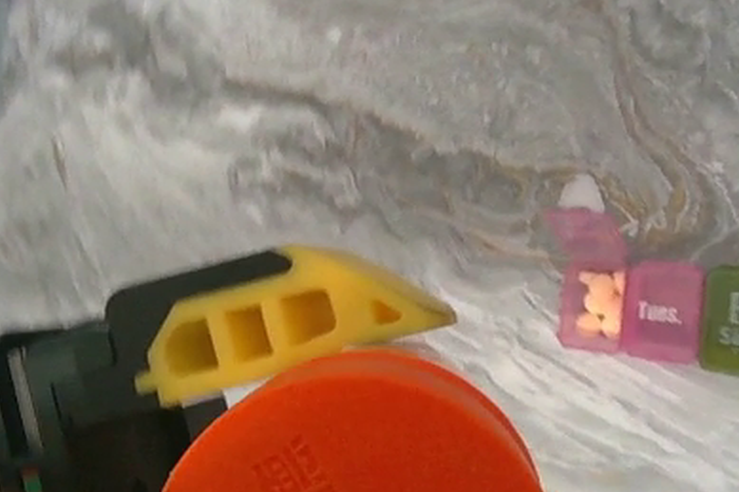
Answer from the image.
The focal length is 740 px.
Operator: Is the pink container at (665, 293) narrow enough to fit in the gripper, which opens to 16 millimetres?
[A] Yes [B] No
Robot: B
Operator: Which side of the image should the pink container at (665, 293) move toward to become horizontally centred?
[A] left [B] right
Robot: A
